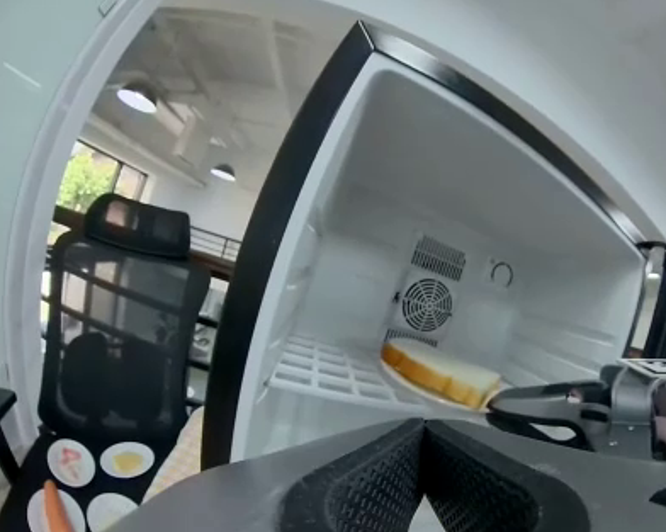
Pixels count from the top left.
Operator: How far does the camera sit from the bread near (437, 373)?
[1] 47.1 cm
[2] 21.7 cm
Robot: 2
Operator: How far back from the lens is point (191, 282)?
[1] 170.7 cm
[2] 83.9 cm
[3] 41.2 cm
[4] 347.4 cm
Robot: 2
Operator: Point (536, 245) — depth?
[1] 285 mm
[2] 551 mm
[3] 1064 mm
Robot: 1
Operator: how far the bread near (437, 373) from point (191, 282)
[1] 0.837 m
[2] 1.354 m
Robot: 1
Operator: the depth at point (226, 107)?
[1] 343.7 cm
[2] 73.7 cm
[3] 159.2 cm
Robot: 1
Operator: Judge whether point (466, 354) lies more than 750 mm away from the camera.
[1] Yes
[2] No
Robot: 2
